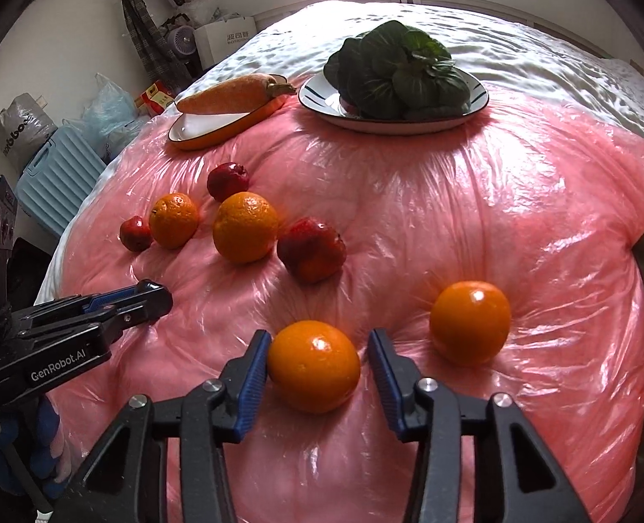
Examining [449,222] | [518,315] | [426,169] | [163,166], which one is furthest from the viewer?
[163,166]

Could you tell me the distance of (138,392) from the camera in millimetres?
110

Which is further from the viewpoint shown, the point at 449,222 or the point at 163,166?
the point at 163,166

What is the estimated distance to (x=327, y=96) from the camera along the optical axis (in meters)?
0.245

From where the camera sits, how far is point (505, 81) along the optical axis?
20.1cm

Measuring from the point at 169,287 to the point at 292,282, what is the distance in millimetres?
93

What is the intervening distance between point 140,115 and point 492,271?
69.31 inches

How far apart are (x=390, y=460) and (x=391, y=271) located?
0.290ft

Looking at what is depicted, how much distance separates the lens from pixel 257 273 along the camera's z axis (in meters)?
0.150

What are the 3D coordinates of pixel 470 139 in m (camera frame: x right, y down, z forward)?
(0.109, -0.090, 0.154)

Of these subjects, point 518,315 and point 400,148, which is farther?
point 400,148

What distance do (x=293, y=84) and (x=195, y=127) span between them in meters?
0.144

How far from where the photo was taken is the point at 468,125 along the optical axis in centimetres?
16.4

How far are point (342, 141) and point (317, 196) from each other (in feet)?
0.193

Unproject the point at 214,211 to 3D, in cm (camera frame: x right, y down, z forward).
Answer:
(-8.6, -4.1, 19.4)

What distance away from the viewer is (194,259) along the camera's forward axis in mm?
169

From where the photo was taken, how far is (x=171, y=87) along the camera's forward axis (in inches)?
48.44

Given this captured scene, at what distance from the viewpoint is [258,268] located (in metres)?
0.152

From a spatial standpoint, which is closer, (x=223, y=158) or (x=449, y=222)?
(x=449, y=222)

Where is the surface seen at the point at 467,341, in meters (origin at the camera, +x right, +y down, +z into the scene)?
(0.057, 0.031, 0.088)

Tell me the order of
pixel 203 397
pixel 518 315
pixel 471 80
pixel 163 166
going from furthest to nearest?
pixel 163 166, pixel 471 80, pixel 518 315, pixel 203 397

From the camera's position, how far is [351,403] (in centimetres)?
9.9
